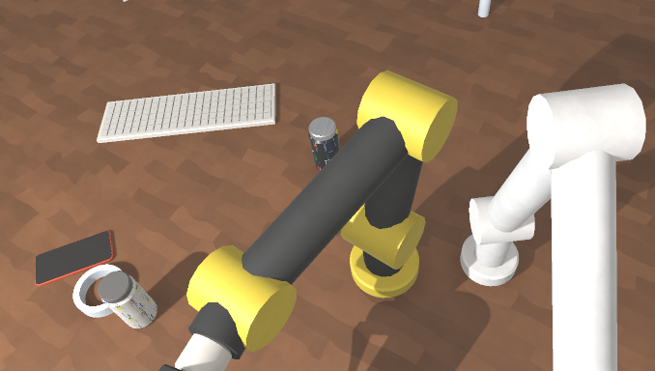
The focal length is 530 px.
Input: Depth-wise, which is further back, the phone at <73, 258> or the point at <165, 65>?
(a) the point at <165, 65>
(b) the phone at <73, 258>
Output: (a)
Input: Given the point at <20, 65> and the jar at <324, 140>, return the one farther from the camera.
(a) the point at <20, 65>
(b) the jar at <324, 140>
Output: (a)
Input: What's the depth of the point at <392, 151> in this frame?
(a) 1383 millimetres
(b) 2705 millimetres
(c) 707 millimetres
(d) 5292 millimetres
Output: (c)
